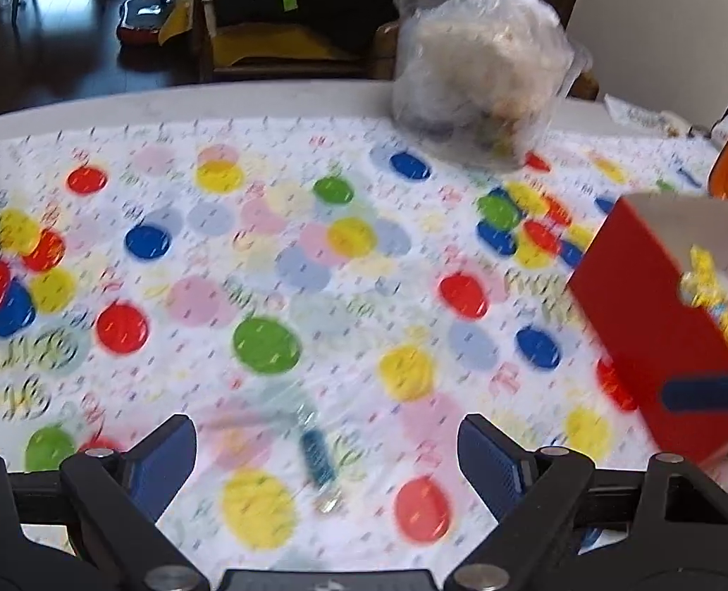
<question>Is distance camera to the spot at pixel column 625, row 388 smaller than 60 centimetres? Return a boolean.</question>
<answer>True</answer>
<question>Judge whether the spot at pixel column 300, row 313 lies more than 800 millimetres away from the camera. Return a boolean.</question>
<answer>False</answer>
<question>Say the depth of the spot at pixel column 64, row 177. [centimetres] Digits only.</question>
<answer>44.1</answer>
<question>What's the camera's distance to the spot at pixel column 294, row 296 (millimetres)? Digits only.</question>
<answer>397</answer>
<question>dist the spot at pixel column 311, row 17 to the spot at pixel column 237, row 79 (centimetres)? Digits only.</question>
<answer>40.0</answer>
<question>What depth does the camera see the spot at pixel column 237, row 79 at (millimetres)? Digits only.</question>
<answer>1964</answer>
